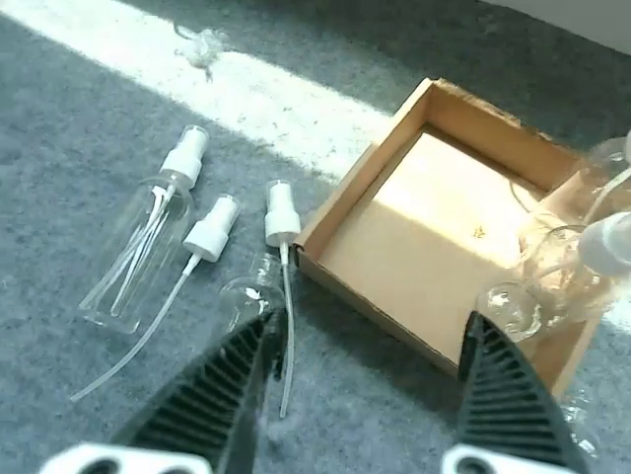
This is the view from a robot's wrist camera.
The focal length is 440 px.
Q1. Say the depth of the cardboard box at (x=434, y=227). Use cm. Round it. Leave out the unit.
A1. 29

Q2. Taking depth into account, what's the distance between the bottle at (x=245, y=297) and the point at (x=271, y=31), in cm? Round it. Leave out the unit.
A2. 23

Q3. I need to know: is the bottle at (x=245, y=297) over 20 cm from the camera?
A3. Yes.

